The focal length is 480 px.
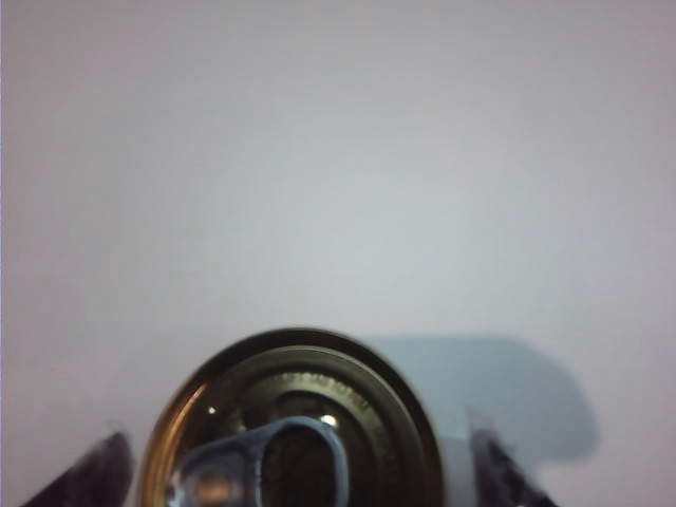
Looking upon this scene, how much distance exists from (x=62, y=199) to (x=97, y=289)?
42mm

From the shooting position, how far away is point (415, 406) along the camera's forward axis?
0.093 m

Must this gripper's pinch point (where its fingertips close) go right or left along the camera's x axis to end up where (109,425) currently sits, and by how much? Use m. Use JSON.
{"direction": "left", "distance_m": 0.056}

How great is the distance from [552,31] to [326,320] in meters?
0.130

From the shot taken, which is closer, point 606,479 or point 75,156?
point 606,479

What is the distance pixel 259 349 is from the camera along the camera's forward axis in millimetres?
100

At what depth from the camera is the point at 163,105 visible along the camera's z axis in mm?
184

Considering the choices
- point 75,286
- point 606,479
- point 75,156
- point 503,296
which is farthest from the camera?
point 75,156

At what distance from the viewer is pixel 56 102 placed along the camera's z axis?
0.193m

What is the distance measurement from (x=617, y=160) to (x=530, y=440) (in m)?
0.087

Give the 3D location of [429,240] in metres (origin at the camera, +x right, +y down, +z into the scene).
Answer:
(0.026, -0.003, 0.144)

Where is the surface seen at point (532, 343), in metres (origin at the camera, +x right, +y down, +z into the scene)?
(0.050, 0.024, 0.127)

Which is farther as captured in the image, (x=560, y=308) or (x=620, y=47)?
(x=620, y=47)

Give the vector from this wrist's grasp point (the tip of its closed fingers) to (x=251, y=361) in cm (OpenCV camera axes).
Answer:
(-1.0, -1.5, 0.3)

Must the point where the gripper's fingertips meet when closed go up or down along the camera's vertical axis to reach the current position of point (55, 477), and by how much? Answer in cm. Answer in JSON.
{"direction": "down", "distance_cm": 2.4}

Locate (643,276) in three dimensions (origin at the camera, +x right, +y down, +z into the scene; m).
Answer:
(0.081, 0.007, 0.130)

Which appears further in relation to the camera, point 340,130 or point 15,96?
point 15,96

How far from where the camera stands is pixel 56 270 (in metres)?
0.159

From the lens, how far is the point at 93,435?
13.4 centimetres

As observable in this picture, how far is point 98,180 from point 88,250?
0.093 feet

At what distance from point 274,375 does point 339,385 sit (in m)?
0.014

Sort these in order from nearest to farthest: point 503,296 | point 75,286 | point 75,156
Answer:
point 503,296, point 75,286, point 75,156

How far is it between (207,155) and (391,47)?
7.9 centimetres

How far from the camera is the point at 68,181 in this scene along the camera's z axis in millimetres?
175

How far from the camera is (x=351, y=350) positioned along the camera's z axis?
0.320 feet

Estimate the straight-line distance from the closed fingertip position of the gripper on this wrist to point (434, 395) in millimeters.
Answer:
44

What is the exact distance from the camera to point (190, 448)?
0.094 meters
